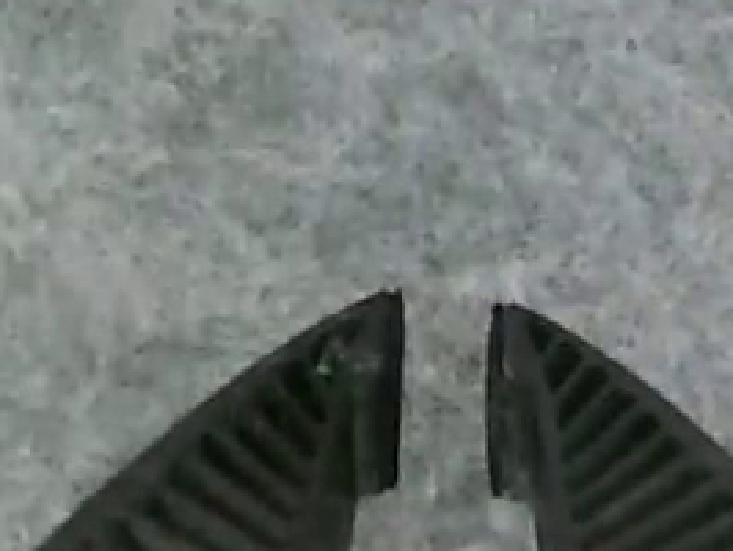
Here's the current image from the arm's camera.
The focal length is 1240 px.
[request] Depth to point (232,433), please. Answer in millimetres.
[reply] About 108 mm.
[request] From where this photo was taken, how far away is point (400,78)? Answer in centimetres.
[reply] Estimated at 13.7 cm.
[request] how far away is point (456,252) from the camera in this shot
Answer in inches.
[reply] Roughly 5.4 in.
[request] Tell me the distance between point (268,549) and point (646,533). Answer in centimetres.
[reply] My estimate is 2.9 cm.
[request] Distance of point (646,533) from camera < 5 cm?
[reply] No
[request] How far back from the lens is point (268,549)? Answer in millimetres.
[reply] About 97 mm from the camera.
